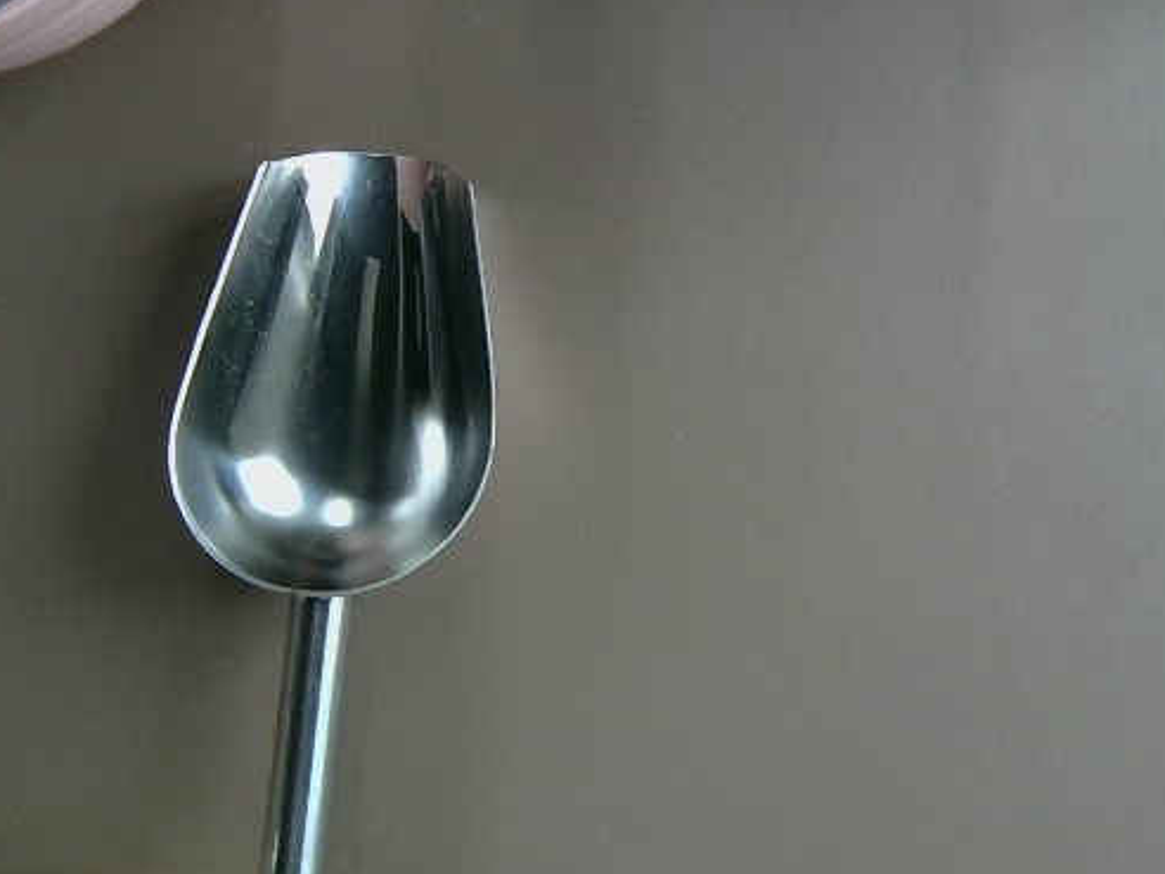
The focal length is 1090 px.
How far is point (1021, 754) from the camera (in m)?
0.384
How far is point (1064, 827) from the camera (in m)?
0.384
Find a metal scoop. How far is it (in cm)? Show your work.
Pixel: (330, 427)
Edges: (174, 486), (417, 567)
Size in the image = sqrt((417 - 174)**2 + (567 - 486)**2) = 256 px
True size ~ 7.8 cm
Distance from the camera = focal length * true size / size in the image = 1090 * 7.8 / 256 = 33.2 cm
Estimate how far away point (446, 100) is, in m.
0.383
